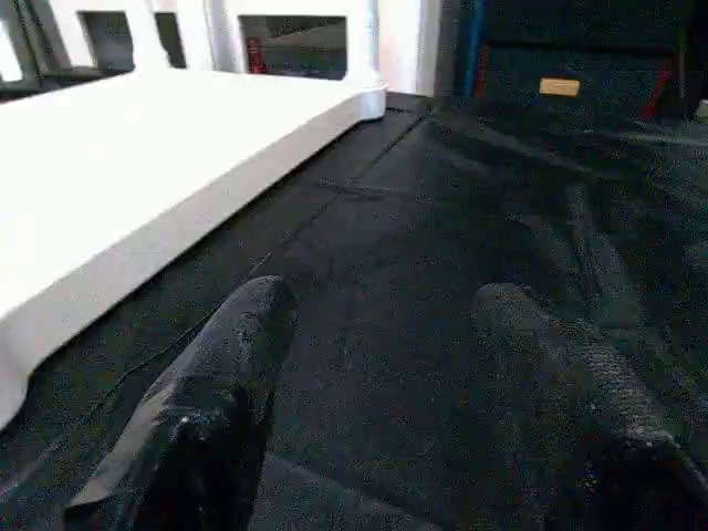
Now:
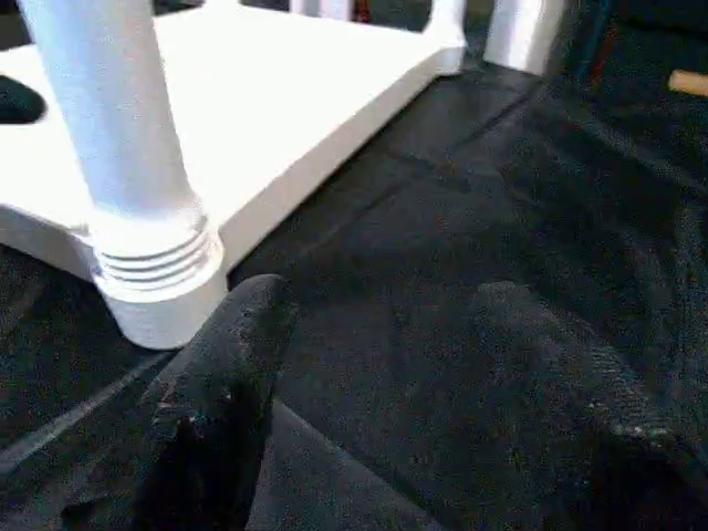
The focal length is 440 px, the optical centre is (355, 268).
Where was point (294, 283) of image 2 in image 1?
hidden
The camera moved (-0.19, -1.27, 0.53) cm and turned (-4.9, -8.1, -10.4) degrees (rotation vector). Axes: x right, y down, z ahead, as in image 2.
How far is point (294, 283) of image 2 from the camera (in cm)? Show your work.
In image 1: hidden, so can't triangulate
Depth ≈ 25.3 cm
